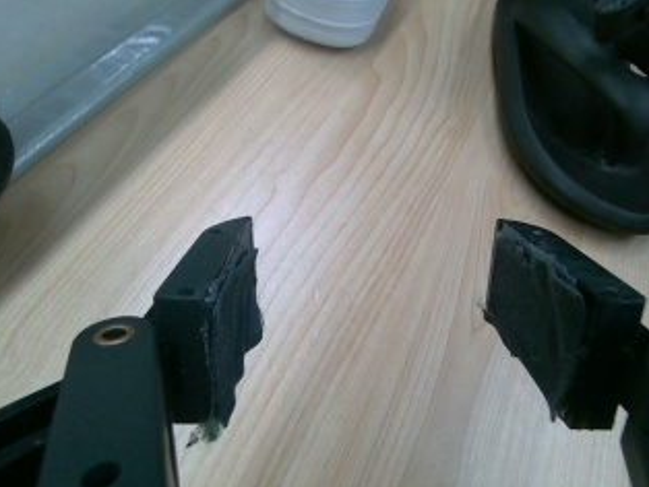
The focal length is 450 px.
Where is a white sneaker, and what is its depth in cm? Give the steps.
Location: (329, 21)
Opposite edges: (277, 22), (377, 22)
Size in pixels = 377 - 277 = 100 px
Real size: about 6.8 cm
Depth = focal length * real size / size in pixels = 450 * 6.8 / 100 = 30.6 cm
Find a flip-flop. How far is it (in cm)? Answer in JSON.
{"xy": [581, 106], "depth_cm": 28.9}
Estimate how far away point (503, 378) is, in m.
0.221
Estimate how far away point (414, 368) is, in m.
0.214
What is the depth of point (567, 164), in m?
0.274
